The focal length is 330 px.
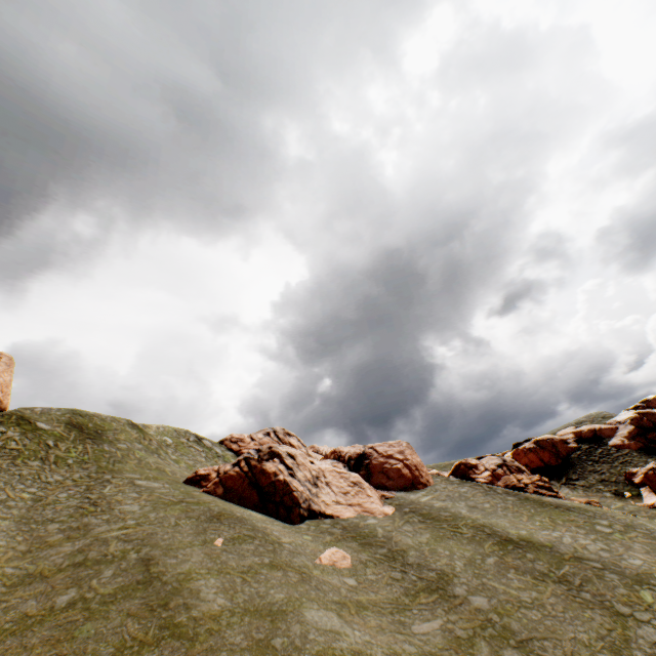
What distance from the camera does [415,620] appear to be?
1540cm

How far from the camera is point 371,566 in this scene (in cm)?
1969

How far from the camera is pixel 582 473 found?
43438 mm

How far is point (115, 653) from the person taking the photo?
11.2 metres

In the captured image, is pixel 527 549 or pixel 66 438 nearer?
pixel 527 549

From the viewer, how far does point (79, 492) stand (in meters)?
24.9

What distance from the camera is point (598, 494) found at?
38.8 metres

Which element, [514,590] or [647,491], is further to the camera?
[647,491]

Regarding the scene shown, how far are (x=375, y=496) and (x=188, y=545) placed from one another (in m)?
17.4

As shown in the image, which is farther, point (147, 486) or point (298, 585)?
point (147, 486)

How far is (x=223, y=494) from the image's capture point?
91.1 feet

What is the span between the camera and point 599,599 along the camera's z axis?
1648 cm

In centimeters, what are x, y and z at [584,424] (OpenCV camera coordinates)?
(4061, 1532, 5188)

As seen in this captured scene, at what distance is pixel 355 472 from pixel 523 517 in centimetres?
1620

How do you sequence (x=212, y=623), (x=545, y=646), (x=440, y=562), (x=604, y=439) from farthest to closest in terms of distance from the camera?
(x=604, y=439), (x=440, y=562), (x=545, y=646), (x=212, y=623)

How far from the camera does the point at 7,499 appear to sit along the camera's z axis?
2211 centimetres

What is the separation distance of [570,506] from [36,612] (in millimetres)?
36014

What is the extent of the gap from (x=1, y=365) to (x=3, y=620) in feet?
119

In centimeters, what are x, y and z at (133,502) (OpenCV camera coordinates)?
(-1403, 1262, 2369)

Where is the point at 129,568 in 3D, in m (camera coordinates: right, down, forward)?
(-9.54, 11.56, 15.78)

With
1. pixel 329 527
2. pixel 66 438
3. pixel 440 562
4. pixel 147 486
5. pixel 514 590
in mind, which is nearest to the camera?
pixel 514 590

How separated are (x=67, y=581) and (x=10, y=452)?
20195 mm

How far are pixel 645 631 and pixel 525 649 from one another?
5.76 meters
